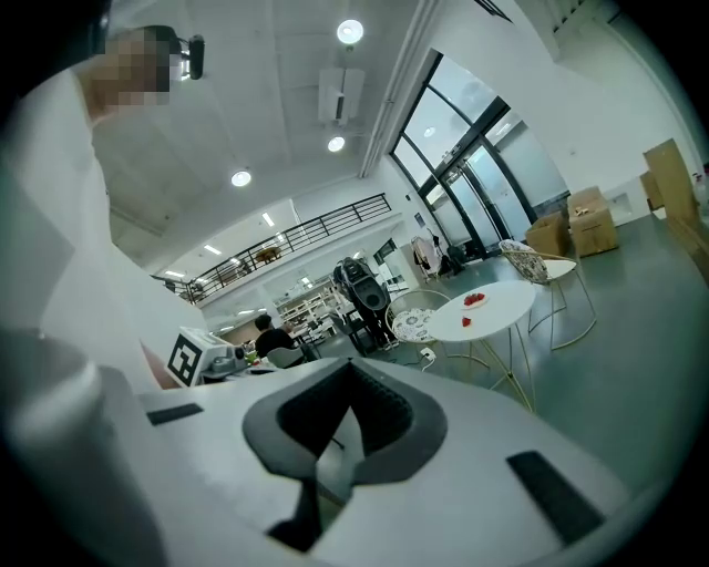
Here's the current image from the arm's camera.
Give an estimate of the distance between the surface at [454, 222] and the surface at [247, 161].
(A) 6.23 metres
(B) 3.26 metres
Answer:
A
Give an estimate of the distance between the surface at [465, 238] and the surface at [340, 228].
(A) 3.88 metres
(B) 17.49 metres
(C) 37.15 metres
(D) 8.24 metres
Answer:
A
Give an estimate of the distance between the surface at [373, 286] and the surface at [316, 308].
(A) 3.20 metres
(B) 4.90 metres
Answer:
A
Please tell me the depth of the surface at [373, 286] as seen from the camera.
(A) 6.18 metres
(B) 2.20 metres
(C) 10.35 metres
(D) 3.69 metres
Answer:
B
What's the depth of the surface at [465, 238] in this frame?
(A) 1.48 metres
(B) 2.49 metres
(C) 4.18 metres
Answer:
C
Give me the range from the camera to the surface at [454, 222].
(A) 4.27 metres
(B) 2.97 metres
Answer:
A
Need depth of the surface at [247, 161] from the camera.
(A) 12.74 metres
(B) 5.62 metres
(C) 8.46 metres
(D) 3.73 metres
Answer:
D
